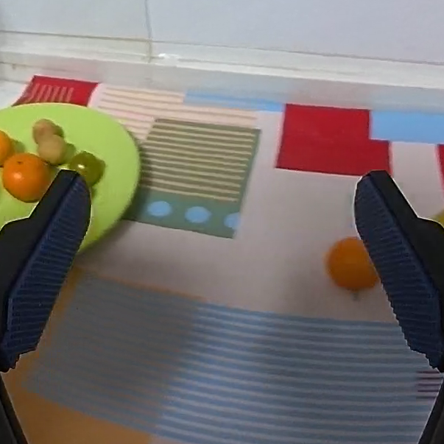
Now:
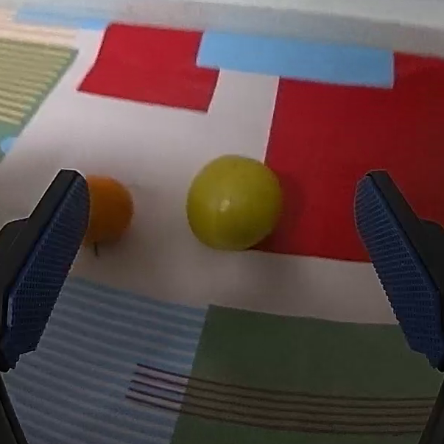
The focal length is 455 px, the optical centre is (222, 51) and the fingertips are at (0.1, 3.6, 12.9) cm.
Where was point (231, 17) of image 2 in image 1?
[391, 96]
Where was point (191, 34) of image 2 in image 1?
[360, 112]
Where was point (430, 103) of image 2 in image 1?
out of view
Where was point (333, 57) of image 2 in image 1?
out of view
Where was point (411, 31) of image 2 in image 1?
out of view
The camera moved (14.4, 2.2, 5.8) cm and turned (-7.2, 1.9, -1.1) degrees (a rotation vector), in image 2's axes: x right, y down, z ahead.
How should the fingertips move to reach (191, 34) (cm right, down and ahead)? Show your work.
In image 1: (360, 112)
Lens distortion: small
With the camera's turn undone = (360, 112) rotated by (7.2, -1.9, 1.1) degrees = (342, 57)
Disparity in x = 342 - 191 = 151 px
Pixels from centre = 342 - 222 = 120 px
Depth = (focal length * move right - pixels from centre * move ahead) / disparity = (455 * 14.4 - 120 * 5.8) / 151 = (6552 - 696) / 151 = 5856 / 151 = 38.8 cm
Right of the camera = (x - centre x) * depth / focal length = (191 - 222) * 38.8 / 455 = -2.6 cm
Down from the camera = (y - centre y) * depth / focal length = (34 - 51) * 38.8 / 455 = -1.4 cm
Offset = (right, down, depth) - fingertips = (-2.6, -1.4, 38.8) - (0.1, 3.6, 12.9) = (-2.7, -5.0, 25.9) cm
Would closing now pinch that exact spot? no
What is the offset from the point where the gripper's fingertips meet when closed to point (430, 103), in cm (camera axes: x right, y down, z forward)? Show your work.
In image 1: out of view, so can't triangulate
Depth by eye: about 31.3 cm
Right of the camera: about 15.5 cm
Down from the camera: about 3.9 cm
Offset = (right, down, depth) - fingertips = (15.5, 3.9, 31.3) - (0.1, 3.6, 12.9) = (15.4, 0.3, 18.4) cm
Would closing now pinch that exact spot? no
